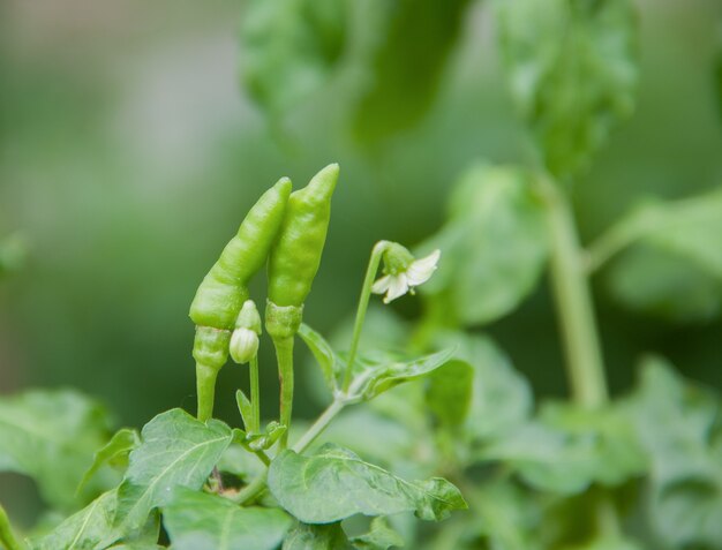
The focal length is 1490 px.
What is the longest dimension of the white flower at column 407, row 278 (inches)? -> 0.6
How wide is the green chili pepper at column 295, row 272, for grasping purposes (inches)? -> 0.3
How long is the green chili pepper at column 295, row 272 at its longest point (inches)? -> 2.1
